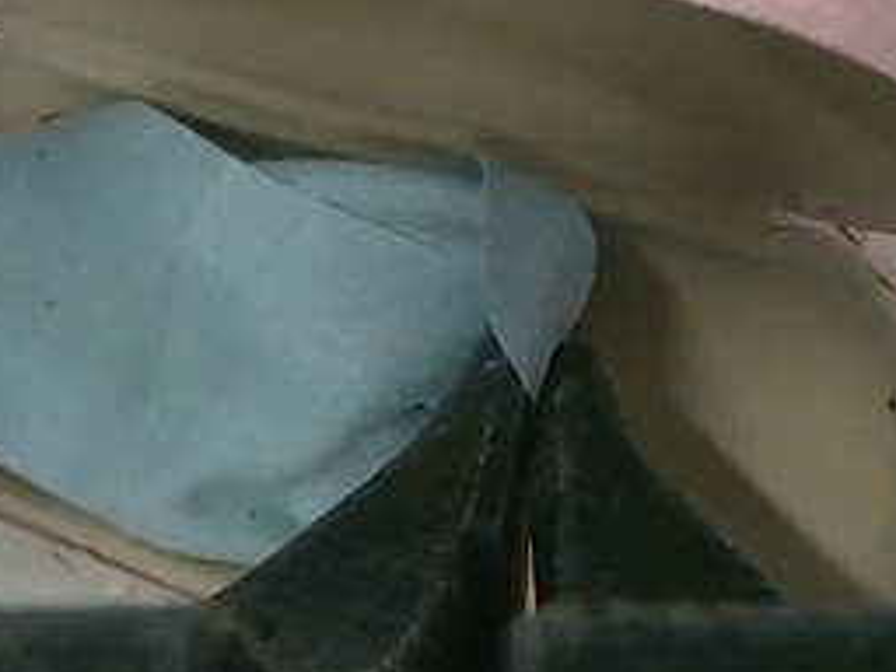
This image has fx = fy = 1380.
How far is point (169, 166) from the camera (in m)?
0.159
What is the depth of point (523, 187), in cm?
14.5
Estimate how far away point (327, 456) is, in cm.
15.3
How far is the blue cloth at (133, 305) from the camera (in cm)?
17.0
